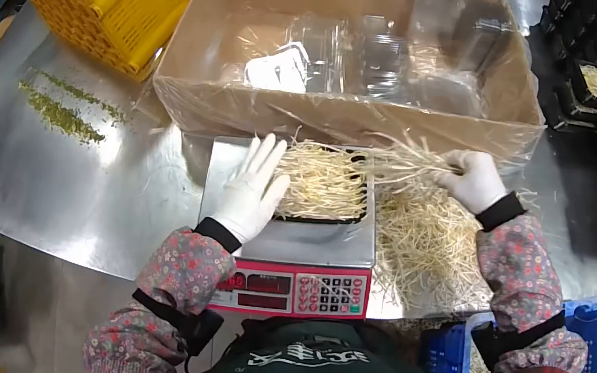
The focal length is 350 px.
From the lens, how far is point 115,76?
2.724 feet

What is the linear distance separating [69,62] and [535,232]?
117.3 centimetres

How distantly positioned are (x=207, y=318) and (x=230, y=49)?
0.661m

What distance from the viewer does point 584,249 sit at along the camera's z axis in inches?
25.61

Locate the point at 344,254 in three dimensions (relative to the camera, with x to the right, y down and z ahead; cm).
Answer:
(7.4, 11.1, 56.4)

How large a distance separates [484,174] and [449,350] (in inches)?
16.22

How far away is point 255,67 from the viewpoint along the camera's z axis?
30.96 inches

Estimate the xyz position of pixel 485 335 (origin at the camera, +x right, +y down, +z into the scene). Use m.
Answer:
(0.247, 0.211, 0.400)

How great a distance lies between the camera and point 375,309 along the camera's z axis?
0.635 m

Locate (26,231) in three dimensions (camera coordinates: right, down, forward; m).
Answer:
(-0.673, 0.138, 0.677)

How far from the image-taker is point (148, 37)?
28.27 inches

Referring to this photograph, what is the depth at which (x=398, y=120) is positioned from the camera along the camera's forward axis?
0.566 meters

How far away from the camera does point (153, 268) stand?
0.402 meters

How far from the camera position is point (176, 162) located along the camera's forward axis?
28.90 inches

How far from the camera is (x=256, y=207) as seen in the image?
469 mm

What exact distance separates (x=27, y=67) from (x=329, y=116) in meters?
0.984

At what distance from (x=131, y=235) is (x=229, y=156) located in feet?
0.937

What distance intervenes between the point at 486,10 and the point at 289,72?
20.03 inches

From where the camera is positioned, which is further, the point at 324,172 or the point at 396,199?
the point at 396,199
